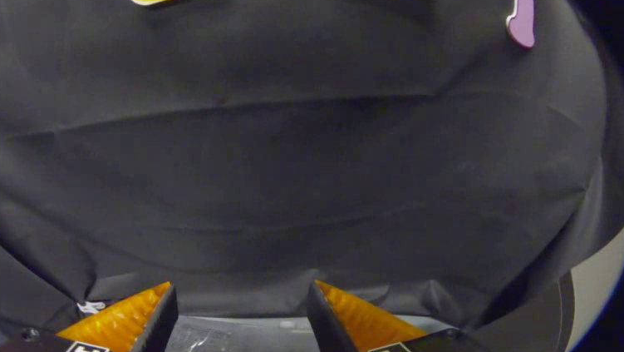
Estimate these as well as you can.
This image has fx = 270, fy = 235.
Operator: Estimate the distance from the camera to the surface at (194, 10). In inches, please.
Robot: 9.2 inches
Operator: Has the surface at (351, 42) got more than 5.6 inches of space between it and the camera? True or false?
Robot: true
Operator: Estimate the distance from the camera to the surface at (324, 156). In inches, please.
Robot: 16.7 inches
